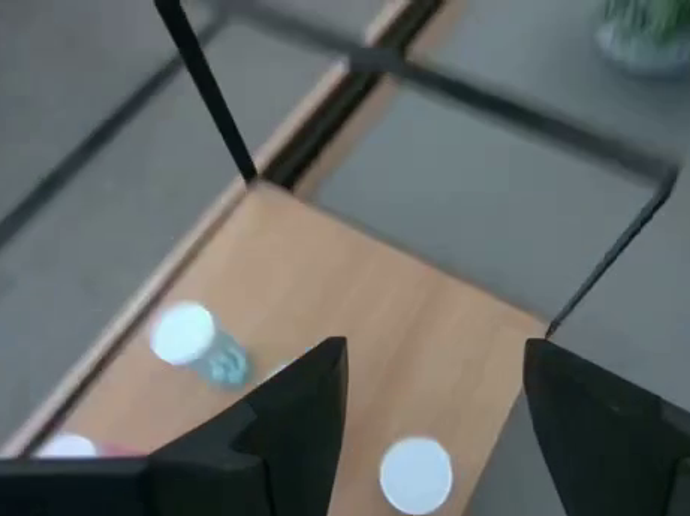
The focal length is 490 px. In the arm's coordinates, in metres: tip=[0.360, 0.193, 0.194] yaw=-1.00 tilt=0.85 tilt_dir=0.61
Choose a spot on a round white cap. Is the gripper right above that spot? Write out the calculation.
Round white cap: pixel (416, 465)
Going straight down, the gripper lands at: (429, 448)
Error right in the image ≈ -0.006 m
Error up in the image ≈ -0.008 m
Image right, in the arm's axes = (cos(yaw), sin(yaw)) = (cos(-1.00), sin(-1.00)) = (0.540, -0.841)
Image up, in the arm's axes = (-sin(yaw), cos(yaw)) = (0.841, 0.540)
Move = error right × image right + error up × image up = -0.006 × (0.540, -0.841) + (-0.008) × (0.841, 0.540) = (-0.010, 0.001) m
Goal = tip + move = (0.360, 0.193) + (-0.010, 0.001) = (0.350, 0.194) m
Distance to move = √((-0.010)² + 0.001²) = 0.010 m
Lined up (within 0.02 m)? 0.010 < 0.02, so yes
